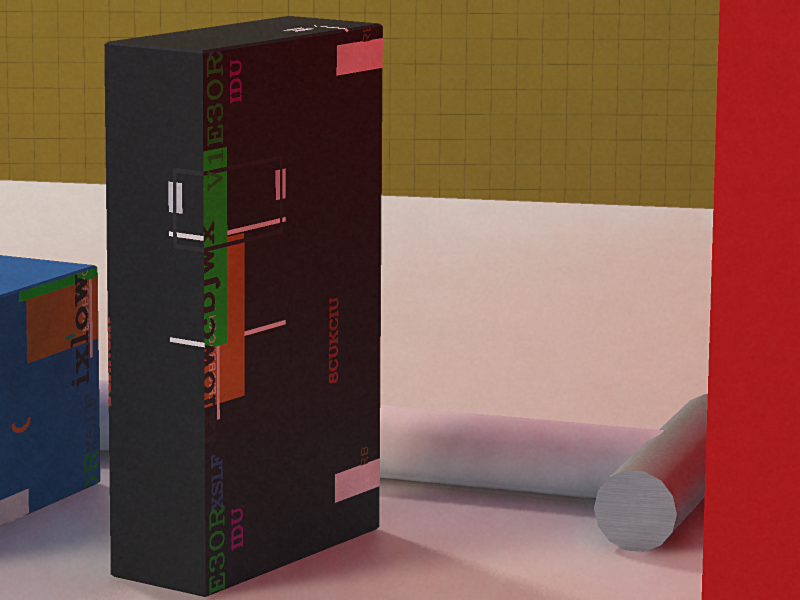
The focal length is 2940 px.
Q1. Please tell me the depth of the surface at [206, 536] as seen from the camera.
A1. About 87.9 centimeters.

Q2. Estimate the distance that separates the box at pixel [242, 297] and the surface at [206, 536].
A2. About 7.2 centimeters.

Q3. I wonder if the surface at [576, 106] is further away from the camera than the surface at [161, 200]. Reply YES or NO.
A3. YES.

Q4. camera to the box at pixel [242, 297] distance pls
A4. About 87.9 centimeters.

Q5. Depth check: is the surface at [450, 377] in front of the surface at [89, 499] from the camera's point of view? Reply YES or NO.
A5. NO.

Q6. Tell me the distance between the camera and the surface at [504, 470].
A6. About 99.0 centimeters.

